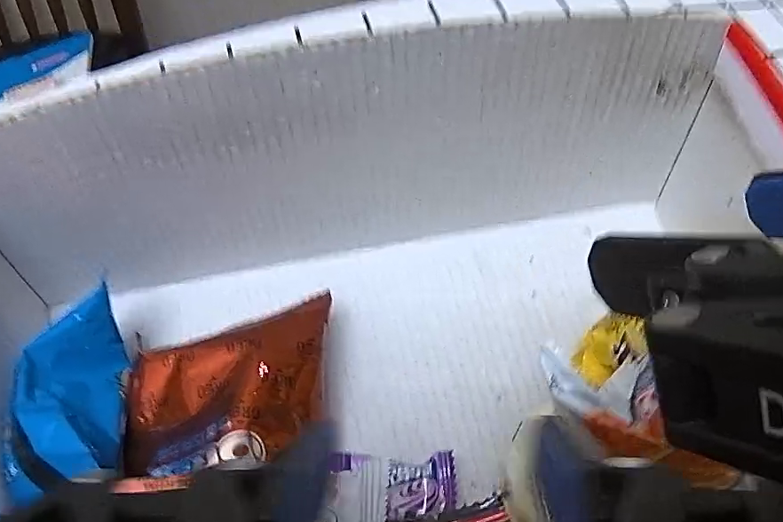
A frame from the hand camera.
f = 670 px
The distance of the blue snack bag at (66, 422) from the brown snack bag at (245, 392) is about 56 mm.
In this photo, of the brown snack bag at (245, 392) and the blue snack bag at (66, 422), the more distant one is the brown snack bag.
